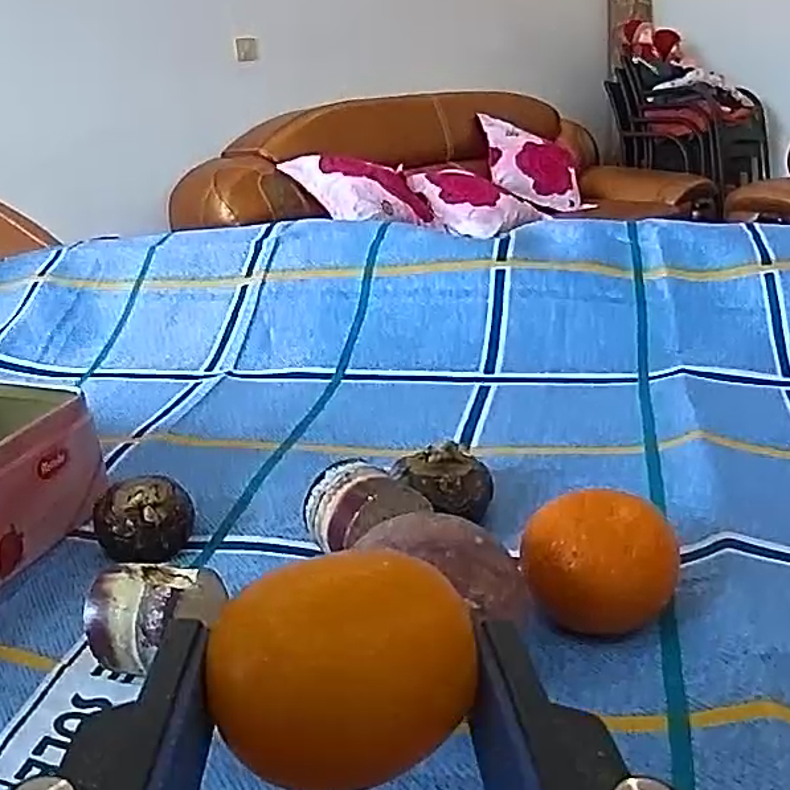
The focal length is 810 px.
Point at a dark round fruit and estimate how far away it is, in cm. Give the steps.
Location: (144, 514)
Endpoints: (91, 520), (195, 520)
Apparent size = 195 - 91 = 104 px
Real size ≈ 3.8 cm
Depth = focal length × real size / apparent size = 810 × 3.8 / 104 = 29.6 cm
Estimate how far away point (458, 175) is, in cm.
268.8
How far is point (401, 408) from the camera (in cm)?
38.2
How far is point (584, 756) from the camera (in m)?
0.086
